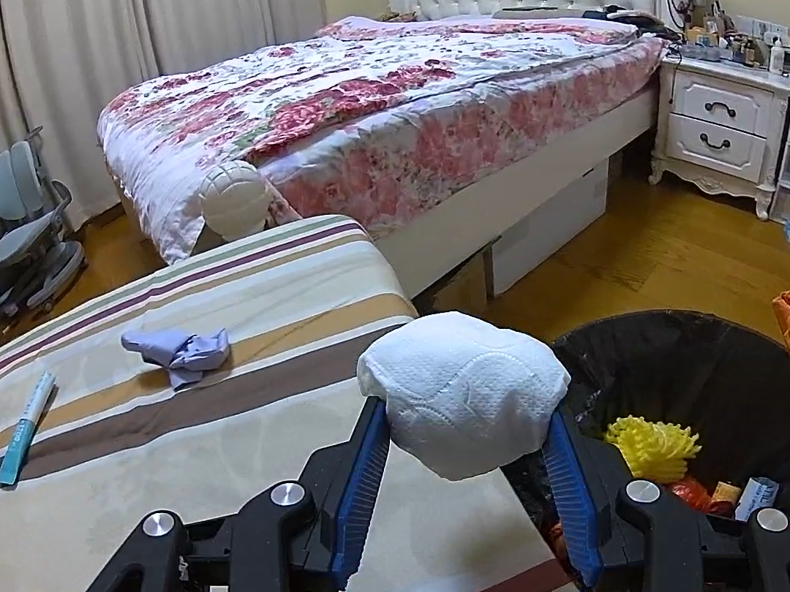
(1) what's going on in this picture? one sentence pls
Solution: A gripper holds a wad of white paper near a bin in a bedroom, with a bed, a nightstand and a striped cloth-covered surface in view.
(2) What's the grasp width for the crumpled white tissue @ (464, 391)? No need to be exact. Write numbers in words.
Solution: Two inches.
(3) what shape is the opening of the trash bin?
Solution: round
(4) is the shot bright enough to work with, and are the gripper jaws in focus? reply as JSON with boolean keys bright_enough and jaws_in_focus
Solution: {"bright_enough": true, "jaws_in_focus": true}
